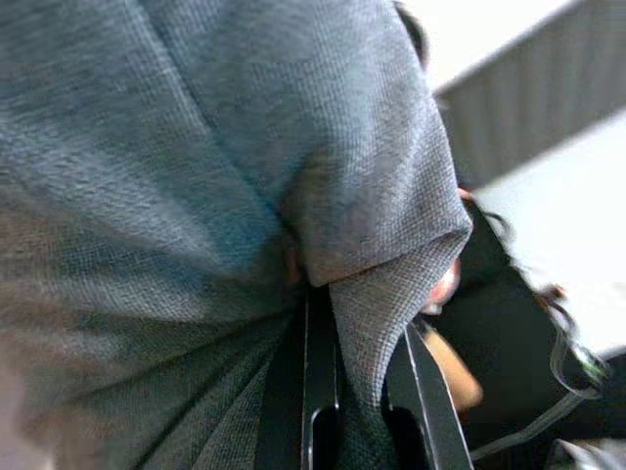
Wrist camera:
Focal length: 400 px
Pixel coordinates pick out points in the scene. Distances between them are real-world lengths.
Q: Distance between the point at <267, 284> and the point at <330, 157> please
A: Roughly 3.8 cm in a straight line.
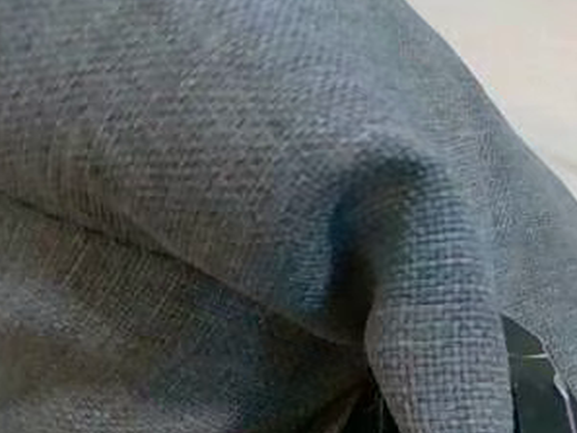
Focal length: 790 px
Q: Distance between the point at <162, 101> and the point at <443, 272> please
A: Roughly 3.0 cm in a straight line.
